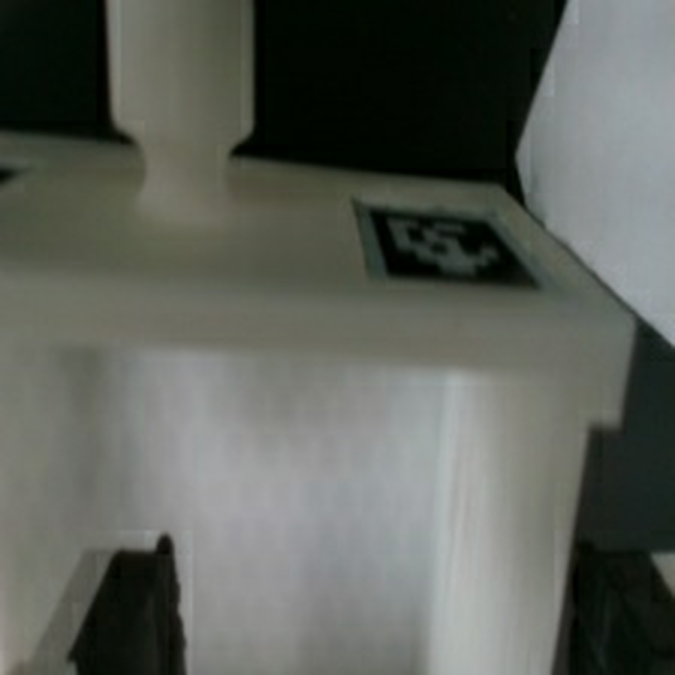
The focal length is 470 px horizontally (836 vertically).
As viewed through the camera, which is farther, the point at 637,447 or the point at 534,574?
the point at 637,447

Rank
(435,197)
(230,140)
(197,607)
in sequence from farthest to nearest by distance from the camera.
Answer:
(197,607)
(435,197)
(230,140)

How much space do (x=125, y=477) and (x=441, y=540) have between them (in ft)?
0.23

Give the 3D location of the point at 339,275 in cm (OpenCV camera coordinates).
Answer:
(0.0, -0.4, 6.1)

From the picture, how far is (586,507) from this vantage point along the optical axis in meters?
0.12

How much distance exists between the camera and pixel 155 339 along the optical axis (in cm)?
5.5

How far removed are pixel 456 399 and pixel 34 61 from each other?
0.299 ft

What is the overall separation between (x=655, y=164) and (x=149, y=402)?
0.364 ft

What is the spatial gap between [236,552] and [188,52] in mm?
67

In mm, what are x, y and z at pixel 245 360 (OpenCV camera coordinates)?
(-20, 3, 100)

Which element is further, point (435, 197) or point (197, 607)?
point (197, 607)

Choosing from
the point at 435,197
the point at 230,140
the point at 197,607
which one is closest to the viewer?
the point at 230,140

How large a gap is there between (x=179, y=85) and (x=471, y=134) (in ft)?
0.19

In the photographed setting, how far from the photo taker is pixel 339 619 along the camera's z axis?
11.5 cm

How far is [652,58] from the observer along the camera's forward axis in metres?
0.10

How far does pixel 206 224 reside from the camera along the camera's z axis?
0.224 feet

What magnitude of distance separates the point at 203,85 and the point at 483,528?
2.59 inches

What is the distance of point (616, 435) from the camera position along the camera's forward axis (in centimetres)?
11.3

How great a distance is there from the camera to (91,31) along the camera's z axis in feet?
0.29

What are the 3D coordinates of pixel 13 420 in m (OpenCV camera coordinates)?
(-0.069, 0.010, 0.099)

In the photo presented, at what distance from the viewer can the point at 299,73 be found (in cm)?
9.3

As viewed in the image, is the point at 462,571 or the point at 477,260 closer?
the point at 477,260

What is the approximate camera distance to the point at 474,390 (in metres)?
0.09
